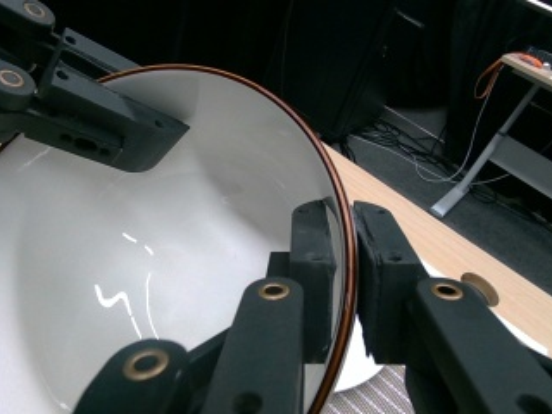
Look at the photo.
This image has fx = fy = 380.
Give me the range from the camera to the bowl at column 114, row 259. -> 15.3 cm.
